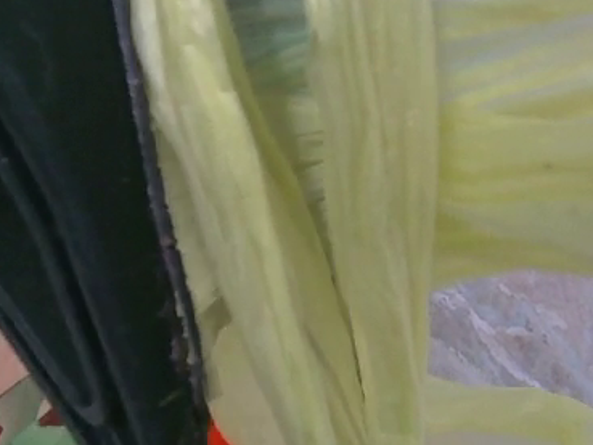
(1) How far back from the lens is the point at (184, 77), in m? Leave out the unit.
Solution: 0.065
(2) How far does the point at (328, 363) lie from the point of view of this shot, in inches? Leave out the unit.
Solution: 3.0
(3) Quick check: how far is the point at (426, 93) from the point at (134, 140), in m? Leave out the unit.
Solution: 0.038
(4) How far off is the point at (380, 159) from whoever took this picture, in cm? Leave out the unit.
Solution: 7.7
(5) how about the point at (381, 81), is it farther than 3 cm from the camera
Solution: Yes
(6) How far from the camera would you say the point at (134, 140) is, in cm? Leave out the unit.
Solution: 5.8
